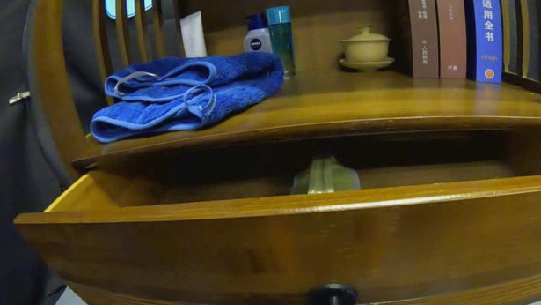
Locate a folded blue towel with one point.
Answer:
[186,94]

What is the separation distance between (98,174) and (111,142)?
0.040 metres

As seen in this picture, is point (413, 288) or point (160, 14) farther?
point (160, 14)

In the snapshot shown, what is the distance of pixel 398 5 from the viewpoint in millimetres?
362

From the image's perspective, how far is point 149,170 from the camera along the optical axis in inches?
14.03

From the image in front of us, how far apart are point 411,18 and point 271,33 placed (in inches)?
8.51

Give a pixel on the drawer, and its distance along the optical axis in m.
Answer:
(339, 242), 0.113 m

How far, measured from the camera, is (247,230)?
11.9cm

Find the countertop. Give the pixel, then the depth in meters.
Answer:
(383, 104), 0.225 meters

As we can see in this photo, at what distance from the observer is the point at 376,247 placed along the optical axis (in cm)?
11.0

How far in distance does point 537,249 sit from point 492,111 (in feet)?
0.441

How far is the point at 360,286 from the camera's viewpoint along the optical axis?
12.0 centimetres

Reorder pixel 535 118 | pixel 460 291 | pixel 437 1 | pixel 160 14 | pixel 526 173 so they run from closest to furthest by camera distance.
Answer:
pixel 460 291 < pixel 535 118 < pixel 526 173 < pixel 437 1 < pixel 160 14

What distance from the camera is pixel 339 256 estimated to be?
4.56 inches

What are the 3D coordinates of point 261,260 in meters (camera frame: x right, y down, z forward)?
(-0.006, 0.056, 0.125)

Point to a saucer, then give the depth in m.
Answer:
(367, 65), 0.400 m

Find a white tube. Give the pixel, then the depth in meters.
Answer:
(193, 35), 0.450 meters

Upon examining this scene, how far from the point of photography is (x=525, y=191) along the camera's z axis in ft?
0.282

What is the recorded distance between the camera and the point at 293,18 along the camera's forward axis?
47.9cm

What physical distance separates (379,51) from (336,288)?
391 millimetres

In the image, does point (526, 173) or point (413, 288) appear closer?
point (413, 288)

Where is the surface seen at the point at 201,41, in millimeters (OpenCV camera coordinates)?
(-128, -221, 459)
